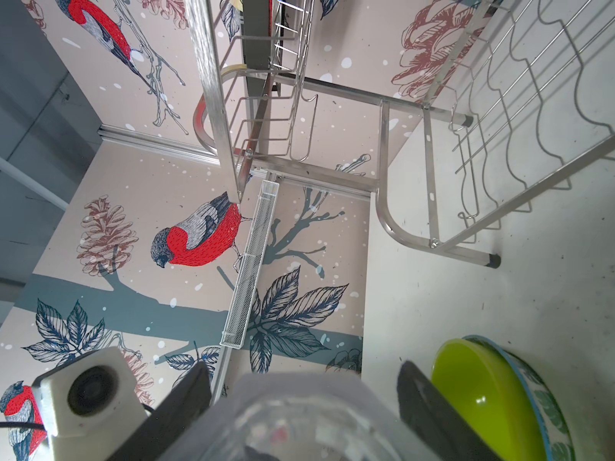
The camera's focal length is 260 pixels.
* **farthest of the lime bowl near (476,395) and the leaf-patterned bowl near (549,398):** the lime bowl
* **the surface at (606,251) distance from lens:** 21.3 centimeters
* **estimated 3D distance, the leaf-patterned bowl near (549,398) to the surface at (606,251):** 12.9 centimeters
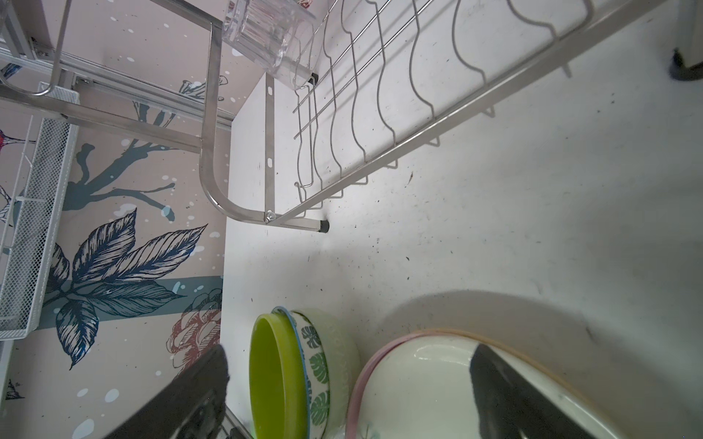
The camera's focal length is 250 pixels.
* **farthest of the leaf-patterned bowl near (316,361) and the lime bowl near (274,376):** the lime bowl
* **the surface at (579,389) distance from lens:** 13.8 centimeters
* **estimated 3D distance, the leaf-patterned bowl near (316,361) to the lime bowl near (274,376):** 9.7 centimeters
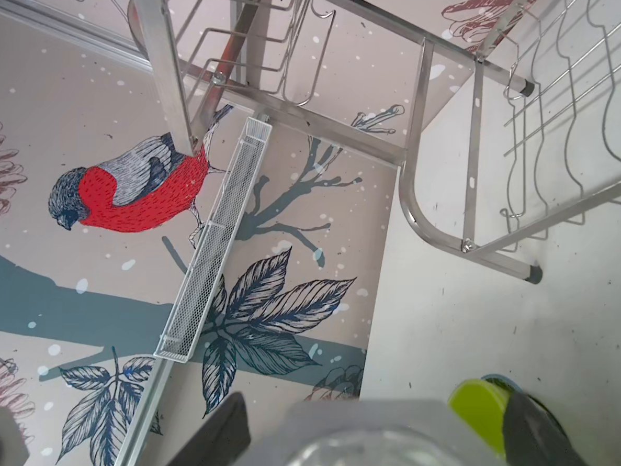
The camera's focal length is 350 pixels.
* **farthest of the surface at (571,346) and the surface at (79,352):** the surface at (79,352)
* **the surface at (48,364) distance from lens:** 71.5 centimeters
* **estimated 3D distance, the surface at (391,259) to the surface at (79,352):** 58.1 centimeters
